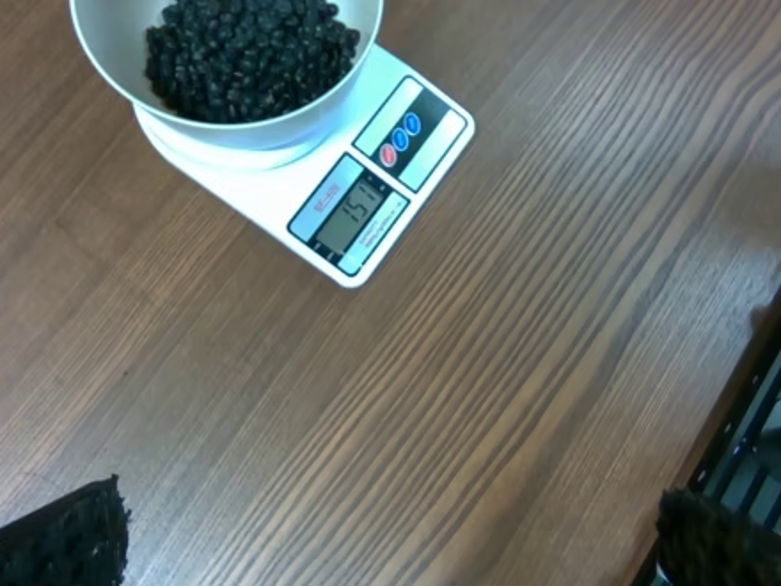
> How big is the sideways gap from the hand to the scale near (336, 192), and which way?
Left by 4.6 cm
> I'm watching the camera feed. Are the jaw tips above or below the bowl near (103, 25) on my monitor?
Below
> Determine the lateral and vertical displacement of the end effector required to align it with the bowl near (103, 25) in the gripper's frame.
Left by 16.9 cm; up by 7.6 cm
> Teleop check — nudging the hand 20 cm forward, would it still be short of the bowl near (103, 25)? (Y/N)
Y
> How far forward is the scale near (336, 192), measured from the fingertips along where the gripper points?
About 30.6 cm
